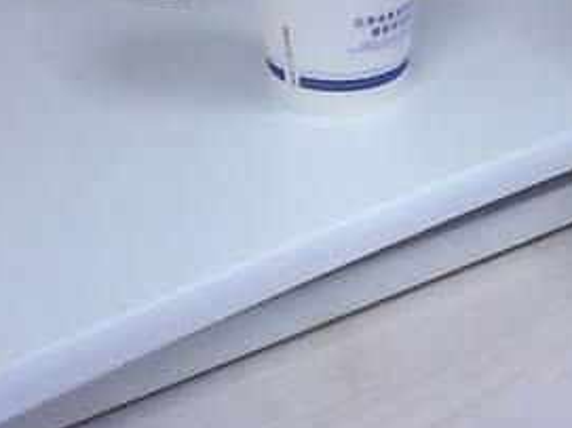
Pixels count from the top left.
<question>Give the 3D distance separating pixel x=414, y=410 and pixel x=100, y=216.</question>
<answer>115mm</answer>
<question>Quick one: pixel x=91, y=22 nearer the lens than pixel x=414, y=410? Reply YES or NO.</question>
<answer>NO</answer>
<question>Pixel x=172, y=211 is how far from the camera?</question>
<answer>306mm</answer>
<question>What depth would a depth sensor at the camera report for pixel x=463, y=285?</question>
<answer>344mm</answer>
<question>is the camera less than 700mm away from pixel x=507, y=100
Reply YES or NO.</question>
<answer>YES</answer>
